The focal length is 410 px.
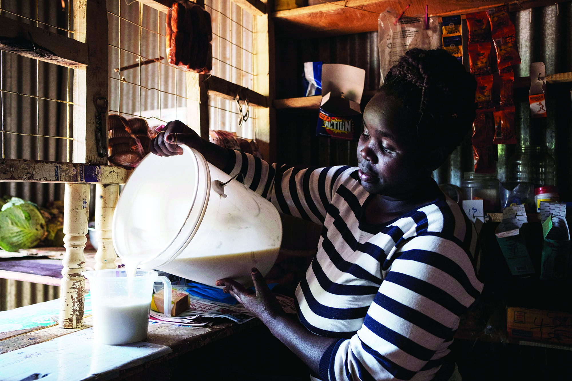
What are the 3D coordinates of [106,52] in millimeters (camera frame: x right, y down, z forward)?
(-559, -429, 1284)

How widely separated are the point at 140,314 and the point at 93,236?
6.18 feet

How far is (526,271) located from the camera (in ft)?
5.37

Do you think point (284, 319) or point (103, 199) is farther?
point (103, 199)

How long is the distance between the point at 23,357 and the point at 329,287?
2.48 feet

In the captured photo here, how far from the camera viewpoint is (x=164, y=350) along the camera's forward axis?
1.06 meters

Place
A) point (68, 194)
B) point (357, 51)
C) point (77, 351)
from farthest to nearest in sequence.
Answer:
point (357, 51), point (68, 194), point (77, 351)

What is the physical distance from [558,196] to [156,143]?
1.52 meters

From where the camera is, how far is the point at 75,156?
1.25m

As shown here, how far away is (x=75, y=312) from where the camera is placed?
1.22m

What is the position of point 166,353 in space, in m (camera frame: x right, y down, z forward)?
(-0.31, 0.42, 1.06)

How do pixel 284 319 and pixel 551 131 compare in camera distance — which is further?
pixel 551 131

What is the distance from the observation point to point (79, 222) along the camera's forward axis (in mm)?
1249

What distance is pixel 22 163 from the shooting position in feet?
3.48

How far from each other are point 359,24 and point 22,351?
1922mm

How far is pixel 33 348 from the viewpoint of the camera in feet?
3.45

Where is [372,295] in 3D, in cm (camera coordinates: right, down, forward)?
(20, 25, 97)

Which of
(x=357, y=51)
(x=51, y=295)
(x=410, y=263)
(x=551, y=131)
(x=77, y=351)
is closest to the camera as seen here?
(x=410, y=263)

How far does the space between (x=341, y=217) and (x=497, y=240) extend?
2.97ft

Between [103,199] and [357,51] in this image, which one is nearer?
[103,199]

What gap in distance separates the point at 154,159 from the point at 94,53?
359 millimetres

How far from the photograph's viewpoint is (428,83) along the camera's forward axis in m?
0.89

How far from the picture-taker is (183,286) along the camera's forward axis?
1.62 meters
